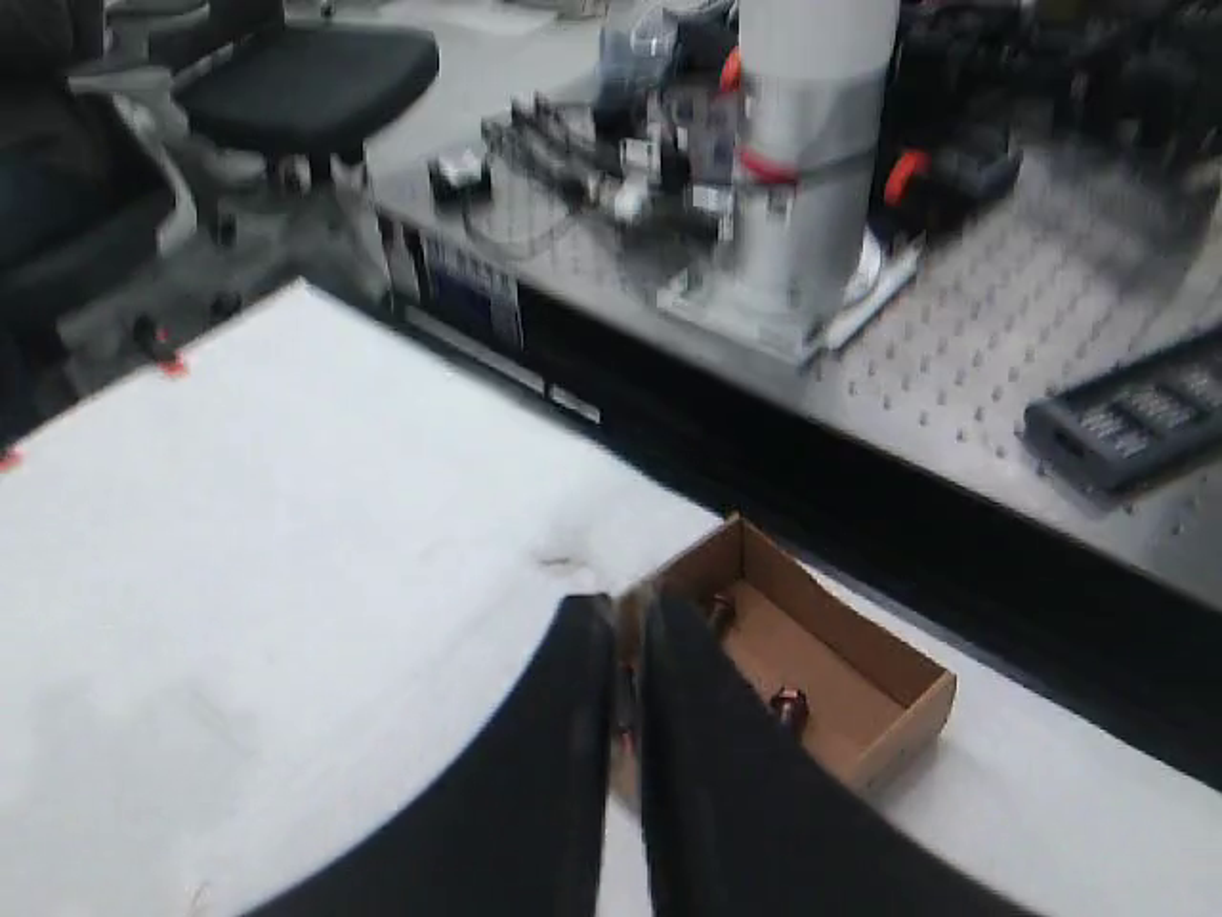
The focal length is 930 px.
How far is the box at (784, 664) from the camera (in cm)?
50.5
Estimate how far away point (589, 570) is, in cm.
62.5
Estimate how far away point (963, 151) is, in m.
0.890
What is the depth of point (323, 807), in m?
0.502
